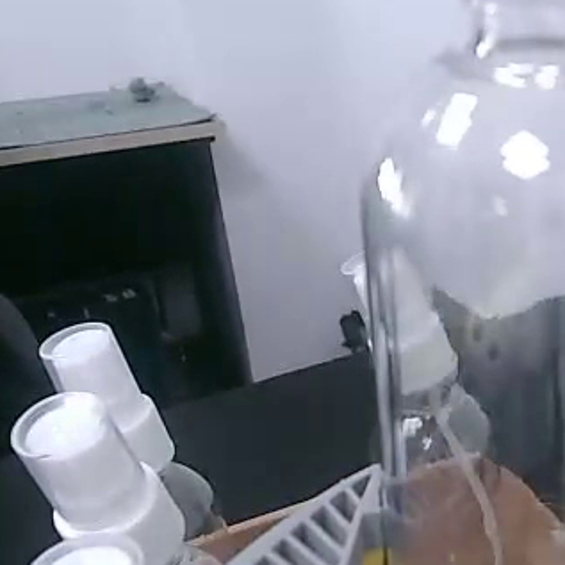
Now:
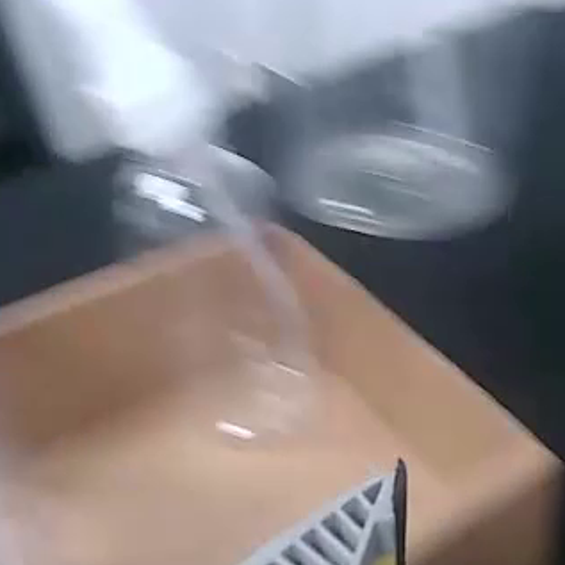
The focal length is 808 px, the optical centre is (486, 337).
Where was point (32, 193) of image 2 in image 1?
[262, 397]
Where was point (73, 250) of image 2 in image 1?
[293, 451]
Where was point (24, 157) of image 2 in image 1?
[217, 352]
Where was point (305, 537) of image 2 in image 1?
on the gripper
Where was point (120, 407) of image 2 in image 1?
out of view
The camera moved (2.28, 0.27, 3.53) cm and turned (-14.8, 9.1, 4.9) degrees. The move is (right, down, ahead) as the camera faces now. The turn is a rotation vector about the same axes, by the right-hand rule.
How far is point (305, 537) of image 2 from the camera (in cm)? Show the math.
Same point in image 1: it moves with the camera, so can't triangulate
Estimated depth ≈ 10.9 cm
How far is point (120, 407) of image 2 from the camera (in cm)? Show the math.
Same point in image 1: out of view, so can't triangulate
Estimated depth ≈ 28.5 cm
